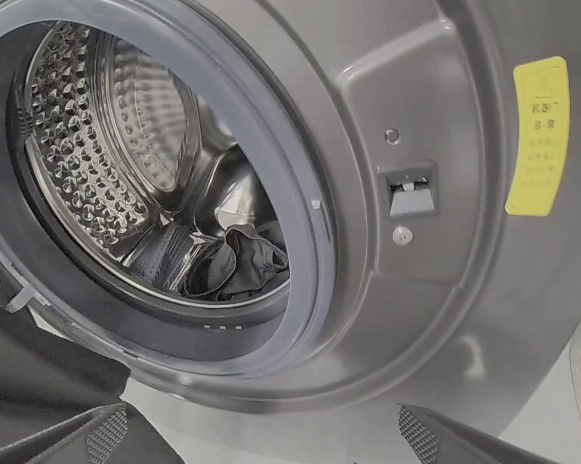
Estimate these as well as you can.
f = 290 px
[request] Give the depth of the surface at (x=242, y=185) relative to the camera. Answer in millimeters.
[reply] Somewhere near 494 mm.
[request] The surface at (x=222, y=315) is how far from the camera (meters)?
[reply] It's about 0.299 m away.
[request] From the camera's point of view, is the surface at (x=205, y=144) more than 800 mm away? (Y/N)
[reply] N.
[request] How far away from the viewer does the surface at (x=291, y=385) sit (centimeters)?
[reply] Maybe 23.2 cm.
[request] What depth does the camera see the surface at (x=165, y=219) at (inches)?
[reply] Estimated at 20.7 in.
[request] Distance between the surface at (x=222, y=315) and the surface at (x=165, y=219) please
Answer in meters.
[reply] Straight line: 0.304 m.
